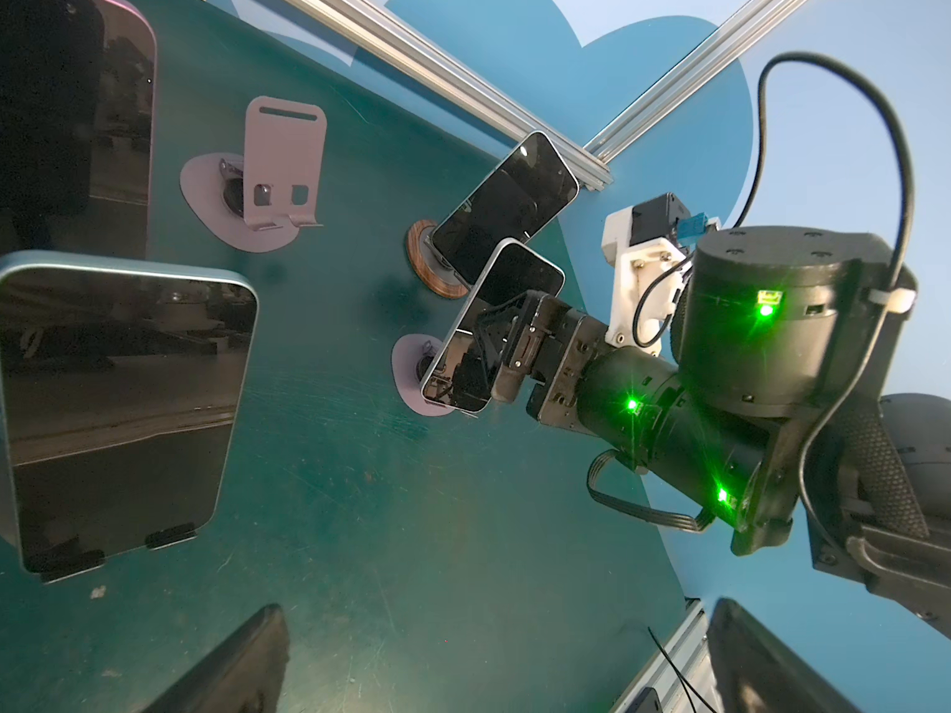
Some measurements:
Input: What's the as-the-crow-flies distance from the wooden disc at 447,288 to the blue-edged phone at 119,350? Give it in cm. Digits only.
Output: 33.8
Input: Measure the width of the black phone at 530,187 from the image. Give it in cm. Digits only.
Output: 6.7
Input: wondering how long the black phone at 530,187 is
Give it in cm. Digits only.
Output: 14.1
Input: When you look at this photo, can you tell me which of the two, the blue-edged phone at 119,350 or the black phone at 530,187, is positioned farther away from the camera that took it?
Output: black phone
